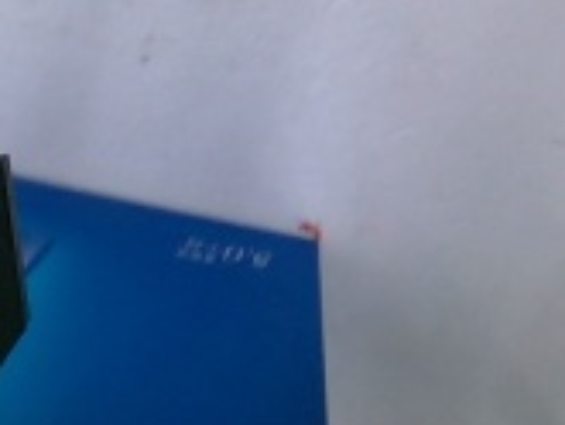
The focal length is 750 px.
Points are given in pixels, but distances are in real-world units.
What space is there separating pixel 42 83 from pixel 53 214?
50 millimetres

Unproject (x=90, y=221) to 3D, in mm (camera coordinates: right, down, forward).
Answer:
(-70, 3, 274)

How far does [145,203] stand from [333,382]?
11.3 cm

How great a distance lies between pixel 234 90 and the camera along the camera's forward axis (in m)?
0.28

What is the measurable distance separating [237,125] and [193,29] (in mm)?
40

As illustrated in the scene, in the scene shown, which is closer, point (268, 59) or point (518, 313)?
point (268, 59)

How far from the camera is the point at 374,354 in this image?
32.2 centimetres

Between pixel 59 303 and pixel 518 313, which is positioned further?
pixel 518 313

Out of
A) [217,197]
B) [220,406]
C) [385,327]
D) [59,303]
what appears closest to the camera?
[220,406]

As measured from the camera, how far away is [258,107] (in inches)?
11.09

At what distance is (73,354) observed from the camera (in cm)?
20.0

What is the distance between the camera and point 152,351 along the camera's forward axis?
21.0 centimetres

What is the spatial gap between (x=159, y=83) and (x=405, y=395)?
0.561 ft

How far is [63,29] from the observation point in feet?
0.89

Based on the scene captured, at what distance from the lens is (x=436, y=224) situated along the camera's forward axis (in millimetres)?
299

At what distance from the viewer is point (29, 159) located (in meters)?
0.29

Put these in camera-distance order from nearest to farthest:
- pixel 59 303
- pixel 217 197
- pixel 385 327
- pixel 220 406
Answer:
pixel 220 406
pixel 59 303
pixel 217 197
pixel 385 327

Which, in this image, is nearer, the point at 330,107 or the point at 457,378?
the point at 330,107

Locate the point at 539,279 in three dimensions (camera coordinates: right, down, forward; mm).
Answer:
(106, 27, 308)

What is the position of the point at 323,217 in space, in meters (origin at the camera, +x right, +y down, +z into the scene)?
(0.016, 0.002, 0.298)

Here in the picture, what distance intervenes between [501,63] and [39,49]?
0.17 m

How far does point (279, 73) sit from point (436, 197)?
0.08 m

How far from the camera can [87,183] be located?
29.4 cm
